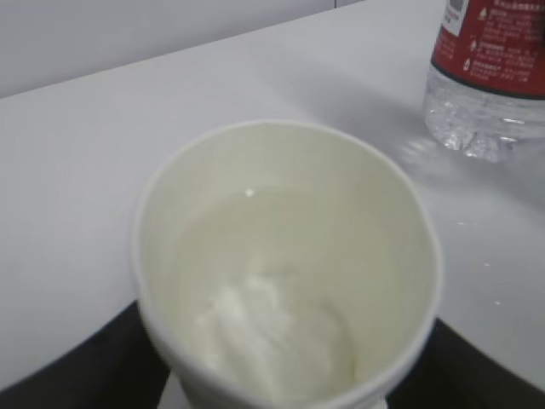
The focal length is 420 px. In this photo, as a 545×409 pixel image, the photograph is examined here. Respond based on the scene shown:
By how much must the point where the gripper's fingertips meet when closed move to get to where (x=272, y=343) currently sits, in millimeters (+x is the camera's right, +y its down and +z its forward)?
(-2, 19, 20)

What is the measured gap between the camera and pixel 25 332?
0.162 meters

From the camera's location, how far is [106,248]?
19.6cm

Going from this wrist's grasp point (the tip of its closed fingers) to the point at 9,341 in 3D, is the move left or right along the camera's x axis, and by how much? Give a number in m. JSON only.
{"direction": "left", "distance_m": 0.101}

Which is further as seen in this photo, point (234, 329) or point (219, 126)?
point (219, 126)

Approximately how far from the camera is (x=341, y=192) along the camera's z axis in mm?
121

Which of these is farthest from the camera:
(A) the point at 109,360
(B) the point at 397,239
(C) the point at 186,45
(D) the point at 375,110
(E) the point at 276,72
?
(C) the point at 186,45

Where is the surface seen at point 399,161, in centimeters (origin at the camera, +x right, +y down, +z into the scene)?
(7.5, -1.7, 24.8)

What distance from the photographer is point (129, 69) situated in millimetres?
366

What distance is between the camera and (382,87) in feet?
1.076

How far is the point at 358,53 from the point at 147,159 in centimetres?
23.1

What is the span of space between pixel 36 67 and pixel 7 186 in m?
0.153

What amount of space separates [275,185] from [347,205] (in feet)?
0.072

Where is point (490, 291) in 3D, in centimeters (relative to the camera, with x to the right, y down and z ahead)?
(8.9, 4.2, 17.4)

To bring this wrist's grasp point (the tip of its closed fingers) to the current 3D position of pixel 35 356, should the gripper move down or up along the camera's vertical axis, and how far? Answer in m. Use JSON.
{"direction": "down", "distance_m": 0.029}

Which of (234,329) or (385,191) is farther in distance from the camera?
(234,329)

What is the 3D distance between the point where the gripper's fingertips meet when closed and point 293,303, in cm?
2.8

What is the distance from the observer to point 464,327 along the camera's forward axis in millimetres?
161

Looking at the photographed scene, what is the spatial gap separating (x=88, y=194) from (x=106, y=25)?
19.9 cm

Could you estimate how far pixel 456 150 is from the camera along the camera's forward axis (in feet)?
0.835

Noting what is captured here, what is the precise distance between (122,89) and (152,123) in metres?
0.065

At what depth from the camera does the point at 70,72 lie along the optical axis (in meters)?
0.363

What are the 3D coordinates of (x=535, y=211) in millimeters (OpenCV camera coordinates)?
(131, 10, 212)

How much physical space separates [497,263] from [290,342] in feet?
0.342

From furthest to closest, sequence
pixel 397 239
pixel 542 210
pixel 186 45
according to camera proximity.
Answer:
pixel 186 45 → pixel 542 210 → pixel 397 239

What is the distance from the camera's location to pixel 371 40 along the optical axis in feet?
1.356

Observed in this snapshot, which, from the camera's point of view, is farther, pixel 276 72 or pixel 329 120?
pixel 276 72
